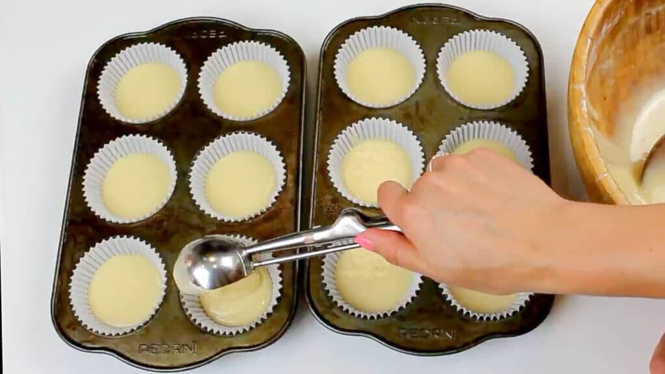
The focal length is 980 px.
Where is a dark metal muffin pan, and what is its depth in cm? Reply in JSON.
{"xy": [182, 210], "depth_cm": 75.4}
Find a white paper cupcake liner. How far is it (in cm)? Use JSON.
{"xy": [232, 330], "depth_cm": 71.5}
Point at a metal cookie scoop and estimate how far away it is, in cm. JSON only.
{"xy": [239, 262], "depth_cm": 68.1}
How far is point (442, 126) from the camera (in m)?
0.757
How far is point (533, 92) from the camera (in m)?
0.756
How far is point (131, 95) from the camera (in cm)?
81.5
